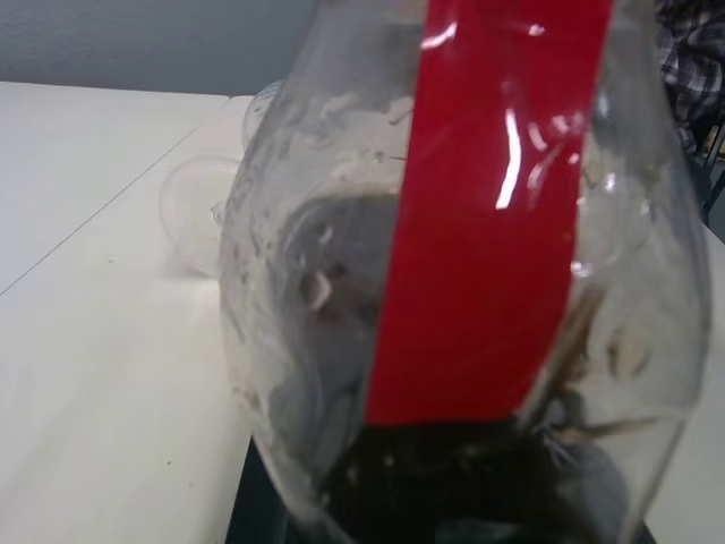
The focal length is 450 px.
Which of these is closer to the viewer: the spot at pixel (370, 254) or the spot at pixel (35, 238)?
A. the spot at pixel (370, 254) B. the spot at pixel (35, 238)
A

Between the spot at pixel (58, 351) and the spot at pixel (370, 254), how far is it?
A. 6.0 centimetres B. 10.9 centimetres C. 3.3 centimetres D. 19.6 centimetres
D

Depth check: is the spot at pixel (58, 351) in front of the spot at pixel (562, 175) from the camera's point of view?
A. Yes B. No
B

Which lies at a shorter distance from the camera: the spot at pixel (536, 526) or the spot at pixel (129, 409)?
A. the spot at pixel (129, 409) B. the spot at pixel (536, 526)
B

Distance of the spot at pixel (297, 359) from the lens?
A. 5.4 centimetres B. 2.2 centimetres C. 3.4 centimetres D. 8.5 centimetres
D

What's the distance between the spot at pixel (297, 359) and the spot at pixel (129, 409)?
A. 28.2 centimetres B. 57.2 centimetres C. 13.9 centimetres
C

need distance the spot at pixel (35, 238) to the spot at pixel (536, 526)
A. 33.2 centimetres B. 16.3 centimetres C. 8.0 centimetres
A

